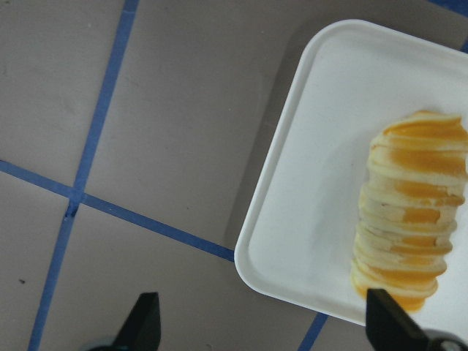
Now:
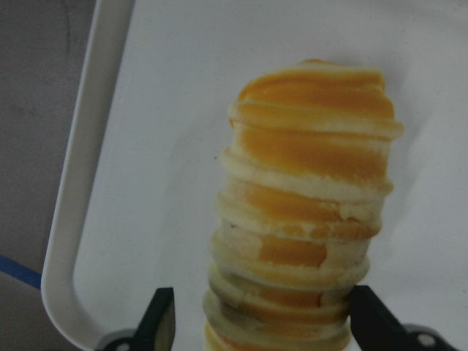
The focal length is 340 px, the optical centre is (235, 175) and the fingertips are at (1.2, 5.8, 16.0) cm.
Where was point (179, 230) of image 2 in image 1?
[326, 212]
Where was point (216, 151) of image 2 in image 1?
[353, 160]
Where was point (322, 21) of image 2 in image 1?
[421, 86]
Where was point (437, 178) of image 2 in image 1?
out of view
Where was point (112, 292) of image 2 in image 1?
[275, 255]
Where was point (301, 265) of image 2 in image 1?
[426, 222]
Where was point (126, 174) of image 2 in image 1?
[293, 177]
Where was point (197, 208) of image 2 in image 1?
[339, 196]
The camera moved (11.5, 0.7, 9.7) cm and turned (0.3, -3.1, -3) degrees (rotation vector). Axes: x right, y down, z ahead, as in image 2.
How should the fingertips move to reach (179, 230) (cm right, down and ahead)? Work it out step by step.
Same point in image 1: (326, 212)
Lens distortion: small
Without the rotation = (326, 212) rotated by (-0.3, 3.1, 3) degrees = (344, 220)
Disparity in x = 344 - 179 = 165 px
Pixels from centre = 344 - 235 = 109 px
Depth = (focal length · move right - pixels from centre · move ahead) / disparity = (340 · 11.5 - 109 · 9.7) / 165 = (3910 - 1057.3) / 165 = 2852.7 / 165 = 17.3 cm
Right of the camera = (x - centre x) · depth / focal length = (179 - 235) · 17.3 / 340 = -2.8 cm
Down from the camera = (y - centre y) · depth / focal length = (230 - 175) · 17.3 / 340 = 2.8 cm
From the fingertips = (right, down, depth) - fingertips = (-2.8, 2.8, 17.3) - (1.2, 5.8, 16.0) = (-4.0, -3.0, 1.3) cm
If I closed now, would that point be between the fingertips? no
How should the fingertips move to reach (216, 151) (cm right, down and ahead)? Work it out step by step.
Same point in image 1: (353, 160)
Lens distortion: small
Without the rotation = (353, 160) rotated by (-0.3, 3.1, 3) degrees = (375, 168)
Disparity in x = 375 - 216 = 159 px
Pixels from centre = 375 - 235 = 140 px
Depth = (focal length · move right - pixels from centre · move ahead) / disparity = (340 · 11.5 - 140 · 9.7) / 159 = (3910 - 1358) / 159 = 2552 / 159 = 16.1 cm
Right of the camera = (x - centre x) · depth / focal length = (216 - 235) · 16.1 / 340 = -0.9 cm
Down from the camera = (y - centre y) · depth / focal length = (151 - 175) · 16.1 / 340 = -1.1 cm
From the fingertips = (right, down, depth) - fingertips = (-0.9, -1.1, 16.1) - (1.2, 5.8, 16.0) = (-2.1, -6.9, 0.1) cm
If I closed now, would that point be between the fingertips? no
